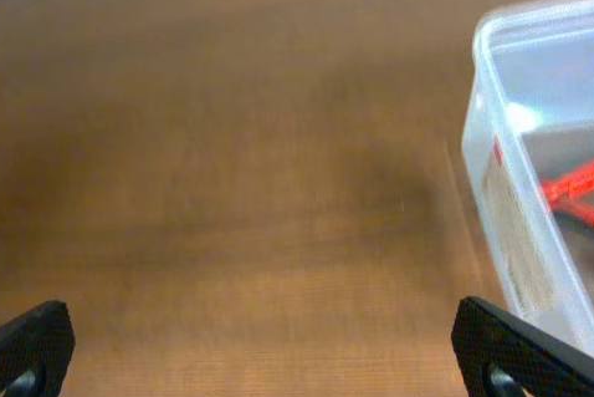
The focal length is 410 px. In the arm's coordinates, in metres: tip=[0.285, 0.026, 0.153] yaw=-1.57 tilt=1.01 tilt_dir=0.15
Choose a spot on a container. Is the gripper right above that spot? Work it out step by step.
Container: pixel (567, 101)
Where the gripper would land: (328, 377)
Error right in the image ~ 0.163 m
Error up in the image ~ 0.150 m
Image right, in the arm's axes = (cos(yaw), sin(yaw)) = (cos(-1.57), sin(-1.57)) = (0.001, -1.000)
Image up, in the arm's axes = (-sin(yaw), cos(yaw)) = (1.000, 0.001)
Move = error right * image right + error up * image up = 0.163 * (0.001, -1.000) + 0.150 * (1.000, 0.001) = (0.150, -0.163) m
Target = tip + move = (0.285, 0.026) + (0.150, -0.163) = (0.435, -0.137) m
Distance to move = sqrt(0.150**2 + (-0.163)**2) = 0.222 m
Lined up (within 0.02 m)? 0.222 >= 0.02, so no
